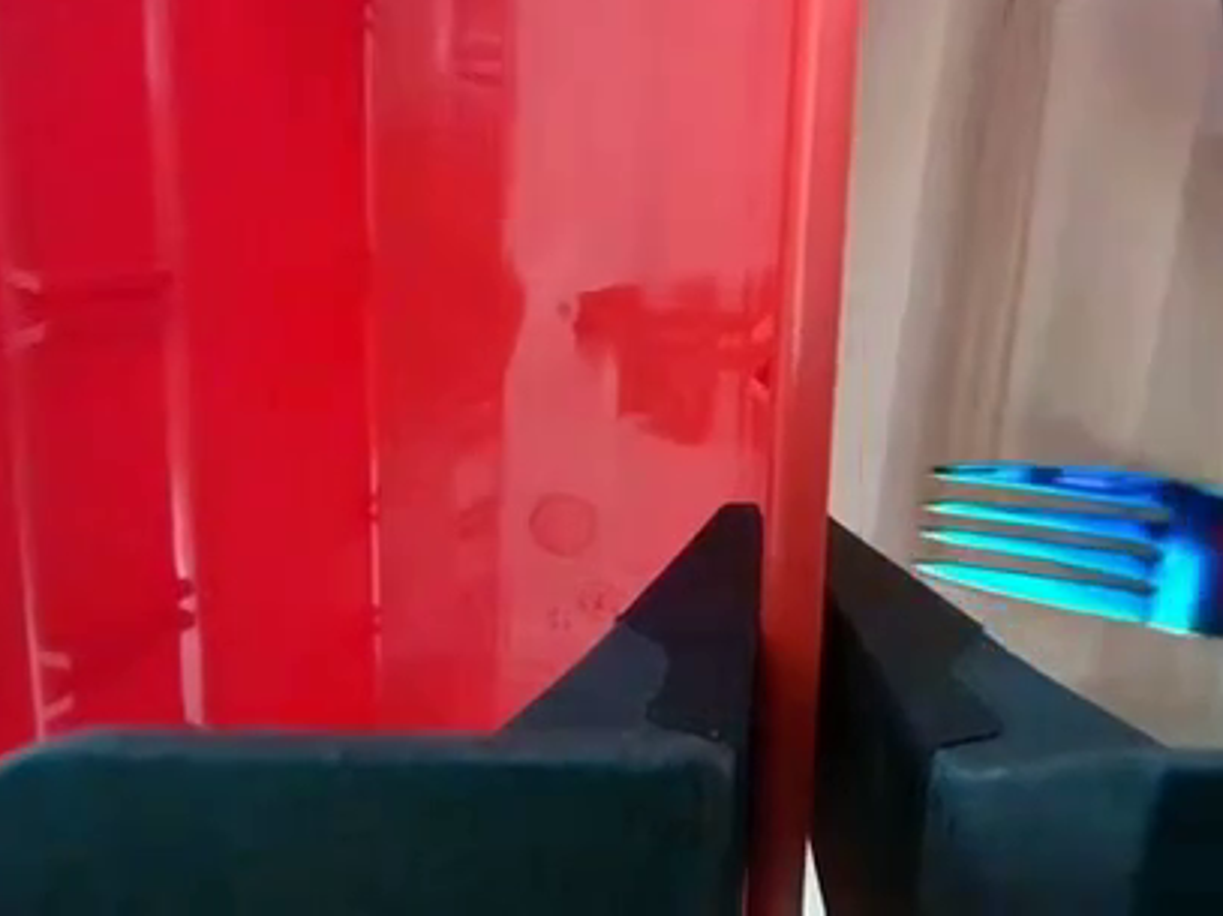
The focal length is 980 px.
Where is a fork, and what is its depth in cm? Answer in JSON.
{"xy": [1077, 548], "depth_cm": 16.2}
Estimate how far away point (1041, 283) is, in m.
0.165
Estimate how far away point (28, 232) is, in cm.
11.8
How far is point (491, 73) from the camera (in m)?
0.167
